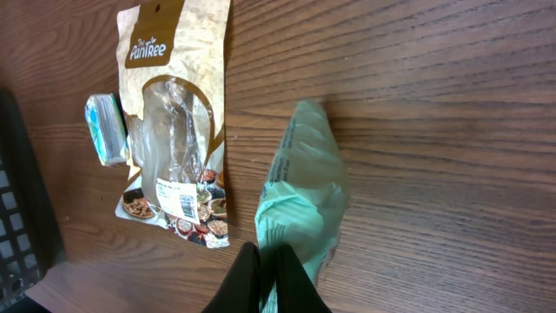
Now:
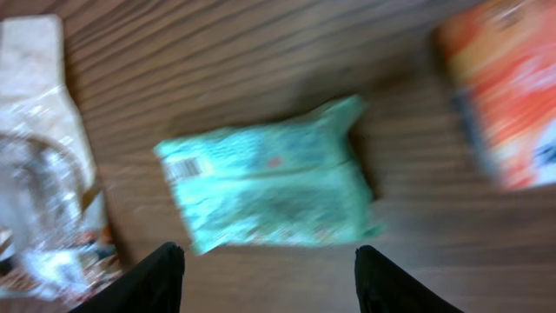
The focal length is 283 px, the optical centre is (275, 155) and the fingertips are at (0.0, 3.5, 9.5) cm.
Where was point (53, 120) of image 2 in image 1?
[205, 72]
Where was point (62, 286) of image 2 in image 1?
[176, 217]
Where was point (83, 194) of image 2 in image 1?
[212, 139]
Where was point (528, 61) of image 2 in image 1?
out of view
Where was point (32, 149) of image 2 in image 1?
[184, 94]
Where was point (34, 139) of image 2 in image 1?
[187, 86]
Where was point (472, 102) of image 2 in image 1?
out of view
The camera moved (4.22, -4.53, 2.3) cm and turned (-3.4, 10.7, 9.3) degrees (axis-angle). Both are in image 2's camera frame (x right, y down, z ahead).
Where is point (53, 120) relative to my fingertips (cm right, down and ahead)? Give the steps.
Same point in image 1: (205, 72)
Lens distortion: small
Corrected for the turn = (205, 72) rotated by (3.4, -10.7, -9.3) degrees = (128, 65)
Shift in x = 128 − 53 = 75 px
Pixels from centre = 128 − 275 = -147 px
Depth = (focal length × move right − pixels from centre × move ahead) ÷ shift = (283 × 4.22 − (-147) × 2.3) ÷ 75 = (1194.26 − (-338.1)) ÷ 75 = 1532.36 ÷ 75 = 20.4 cm
Right of the camera ≈ -16.3 cm
Down from the camera ≈ -2.5 cm
From the fingertips = (right, down, depth) − fingertips = (-16.3, -2.5, 20.4) − (0.0, 3.5, 9.5) = (-16.3, -6.0, 10.9) cm
Between the fingers? no
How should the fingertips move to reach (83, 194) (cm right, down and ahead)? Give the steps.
Same point in image 1: (212, 139)
Lens distortion: small
Corrected for the turn = (212, 139) rotated by (3.4, -10.7, -9.3) degrees = (150, 136)
Shift in x = 150 − 83 = 67 px
Pixels from centre = 150 − 275 = -125 px
Depth = (focal length × move right − pixels from centre × move ahead) ÷ shift = (283 × 4.22 − (-125) × 2.3) ÷ 67 = (1194.26 − (-287.5)) ÷ 67 = 1481.76 ÷ 67 = 22.1 cm
Right of the camera ≈ -15.2 cm
Down from the camera ≈ 3.1 cm
From the fingertips = (right, down, depth) − fingertips = (-15.2, 3.1, 22.1) − (0.0, 3.5, 9.5) = (-15.2, -0.4, 12.6) cm
Between the fingers? no
